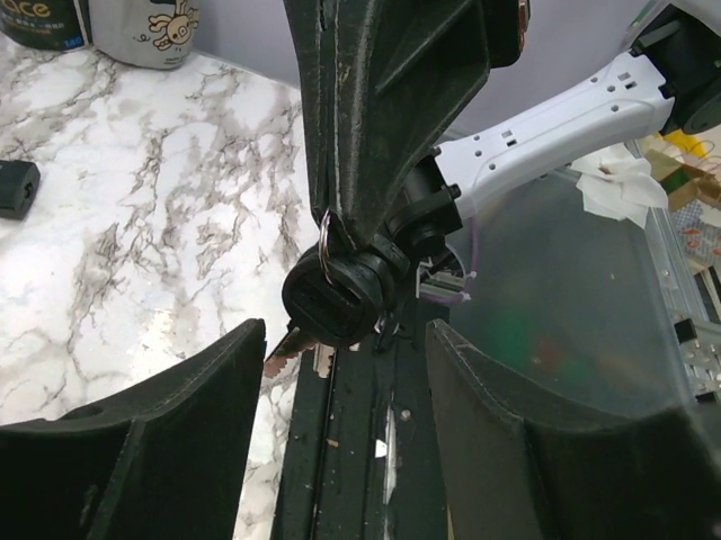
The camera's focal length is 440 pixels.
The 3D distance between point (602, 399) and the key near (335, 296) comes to 54.4cm.
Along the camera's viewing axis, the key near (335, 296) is 11.5cm out.
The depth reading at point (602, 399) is 54.2cm.
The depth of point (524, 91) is 67.0cm.
